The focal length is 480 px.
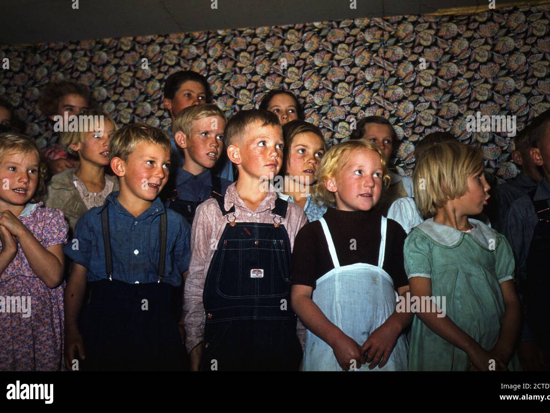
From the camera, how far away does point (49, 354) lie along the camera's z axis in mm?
2300

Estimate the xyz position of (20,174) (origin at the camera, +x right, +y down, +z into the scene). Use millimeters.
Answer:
(-1248, -154, 2392)

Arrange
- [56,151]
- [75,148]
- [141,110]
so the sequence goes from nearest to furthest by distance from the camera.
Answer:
[75,148], [56,151], [141,110]

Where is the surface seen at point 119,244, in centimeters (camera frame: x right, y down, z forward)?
(-72, 18, 225)

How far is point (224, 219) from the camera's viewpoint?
2.25 m

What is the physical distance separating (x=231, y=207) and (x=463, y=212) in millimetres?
1073

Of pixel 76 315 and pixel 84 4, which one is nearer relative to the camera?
pixel 76 315

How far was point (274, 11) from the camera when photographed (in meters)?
4.58

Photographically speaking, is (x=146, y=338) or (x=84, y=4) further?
(x=84, y=4)

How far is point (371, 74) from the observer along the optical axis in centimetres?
464

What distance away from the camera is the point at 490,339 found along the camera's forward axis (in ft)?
6.60

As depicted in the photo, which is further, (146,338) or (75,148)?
(75,148)

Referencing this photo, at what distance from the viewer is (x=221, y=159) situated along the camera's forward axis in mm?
3399

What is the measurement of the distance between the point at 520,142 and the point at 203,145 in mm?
2318

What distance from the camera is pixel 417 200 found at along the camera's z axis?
2.33 metres

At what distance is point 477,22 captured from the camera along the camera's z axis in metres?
4.52

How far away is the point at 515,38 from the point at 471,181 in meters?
2.95

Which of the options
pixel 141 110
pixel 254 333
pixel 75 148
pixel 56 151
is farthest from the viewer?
pixel 141 110

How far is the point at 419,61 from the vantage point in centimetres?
457

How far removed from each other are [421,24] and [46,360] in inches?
165

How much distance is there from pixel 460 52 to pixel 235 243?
343cm

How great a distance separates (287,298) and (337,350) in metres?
0.36

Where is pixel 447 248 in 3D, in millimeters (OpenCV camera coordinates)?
(758, 185, 2105)
